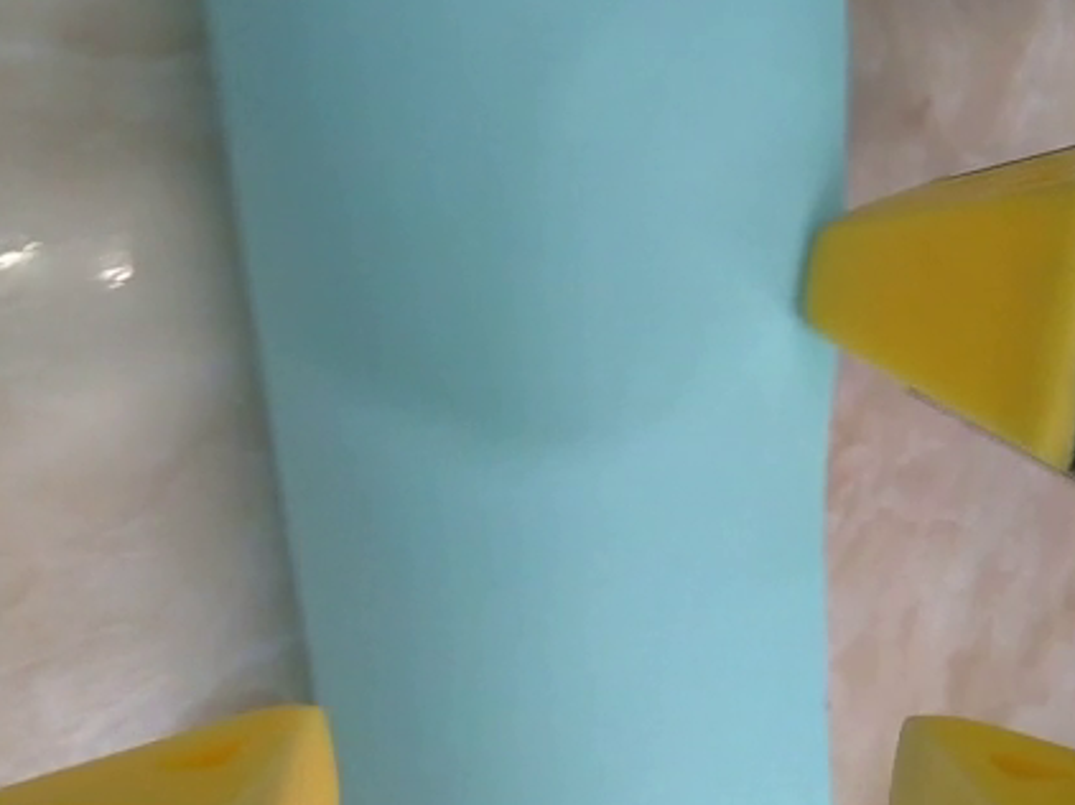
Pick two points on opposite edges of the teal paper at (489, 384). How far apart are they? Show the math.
Real size ≈ 7.1 cm
Edges: (266, 384), (829, 384)
Apparent size = 829 − 266 = 563 px
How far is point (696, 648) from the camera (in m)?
0.12
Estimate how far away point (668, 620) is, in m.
0.12
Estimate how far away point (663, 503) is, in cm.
11.9
